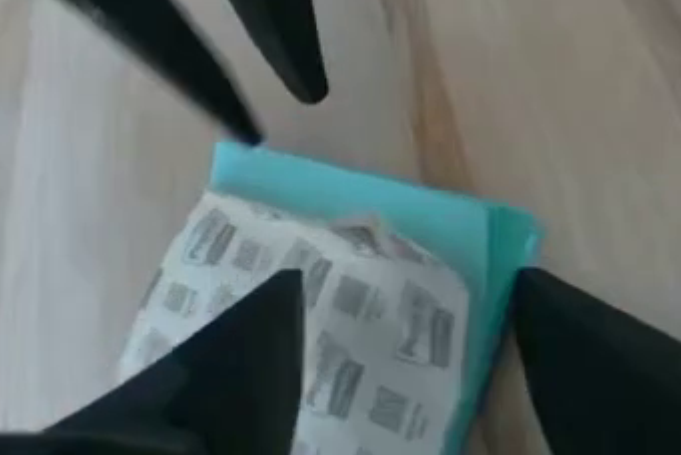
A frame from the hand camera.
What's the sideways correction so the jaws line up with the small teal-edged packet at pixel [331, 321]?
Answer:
Maybe 1.4 centimetres left.
